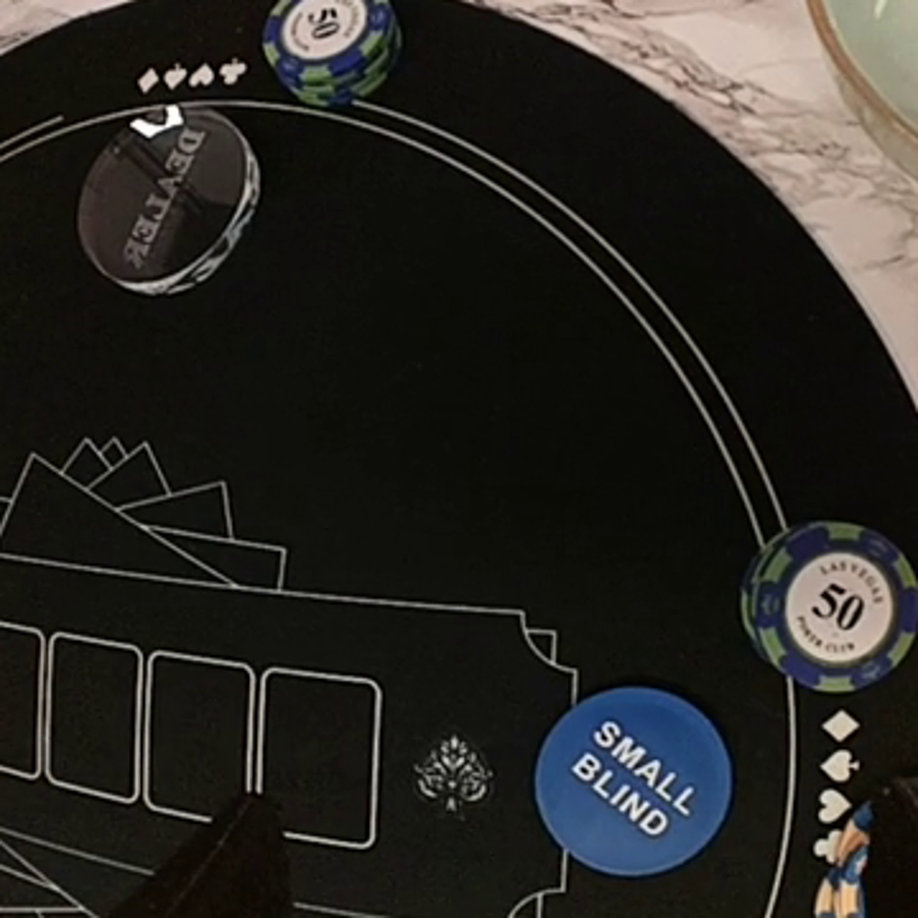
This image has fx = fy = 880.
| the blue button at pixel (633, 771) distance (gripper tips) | 0.117 m |
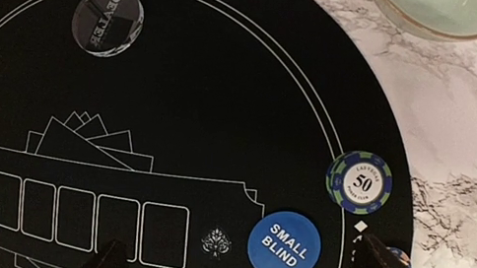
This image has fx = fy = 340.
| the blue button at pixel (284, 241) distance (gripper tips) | 0.127 m |
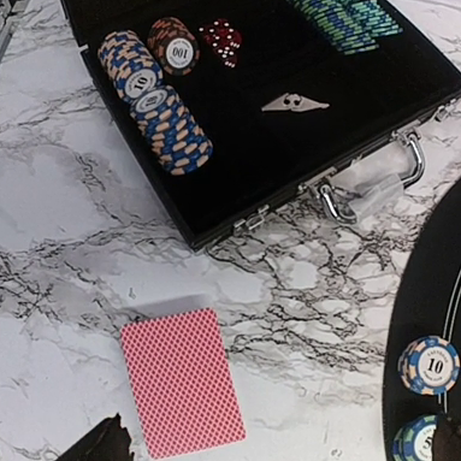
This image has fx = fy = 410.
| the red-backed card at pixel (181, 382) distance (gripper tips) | 0.163 m |
